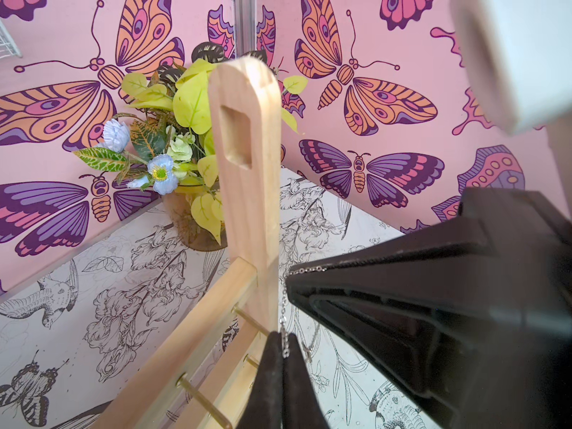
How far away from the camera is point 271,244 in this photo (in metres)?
0.128

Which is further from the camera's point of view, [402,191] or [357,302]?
[402,191]

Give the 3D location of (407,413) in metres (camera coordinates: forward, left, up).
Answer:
(0.329, -0.163, -0.250)

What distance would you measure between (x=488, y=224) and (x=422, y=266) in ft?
0.095

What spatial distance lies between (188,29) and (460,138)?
537mm

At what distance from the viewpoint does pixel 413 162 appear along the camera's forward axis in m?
0.482

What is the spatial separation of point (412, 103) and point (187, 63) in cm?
44.8

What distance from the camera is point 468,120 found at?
393 mm

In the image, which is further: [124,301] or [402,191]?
[402,191]

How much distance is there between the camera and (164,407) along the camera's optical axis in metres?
0.110

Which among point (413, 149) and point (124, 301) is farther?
point (413, 149)

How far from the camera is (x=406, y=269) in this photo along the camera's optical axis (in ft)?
0.292

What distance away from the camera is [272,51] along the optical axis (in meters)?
0.542

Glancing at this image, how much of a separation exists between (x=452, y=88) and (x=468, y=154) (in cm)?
10.9

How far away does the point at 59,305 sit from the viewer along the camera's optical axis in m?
0.380

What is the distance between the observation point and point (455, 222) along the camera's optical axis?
98 millimetres

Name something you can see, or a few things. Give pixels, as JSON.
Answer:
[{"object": "chain", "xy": [282, 316]}]

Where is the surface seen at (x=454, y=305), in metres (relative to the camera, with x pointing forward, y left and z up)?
(0.071, -0.049, -0.025)
